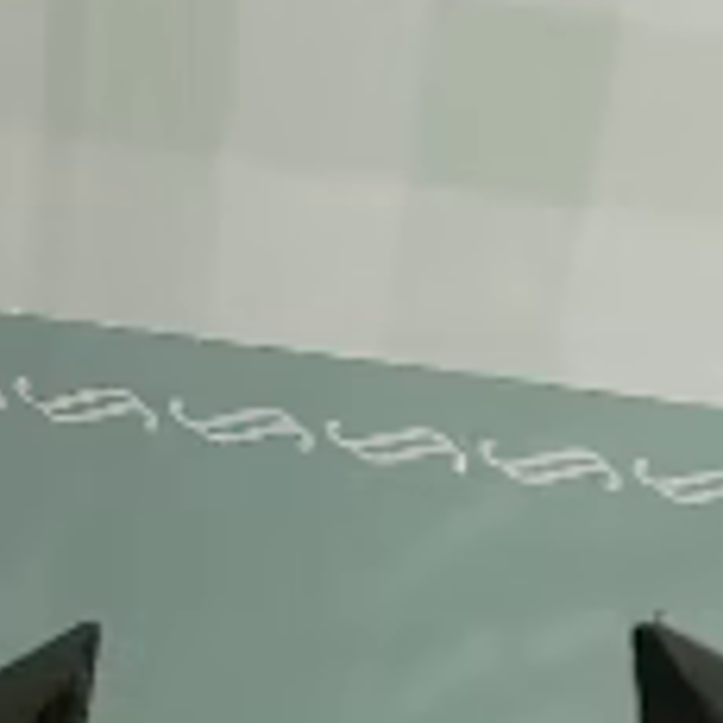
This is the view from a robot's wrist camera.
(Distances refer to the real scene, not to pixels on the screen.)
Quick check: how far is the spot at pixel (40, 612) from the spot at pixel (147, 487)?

1.6 inches.

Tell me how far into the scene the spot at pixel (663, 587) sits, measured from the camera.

13.1 inches.

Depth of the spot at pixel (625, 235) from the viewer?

12.4 inches.

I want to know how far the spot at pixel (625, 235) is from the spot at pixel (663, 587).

3.3 inches.

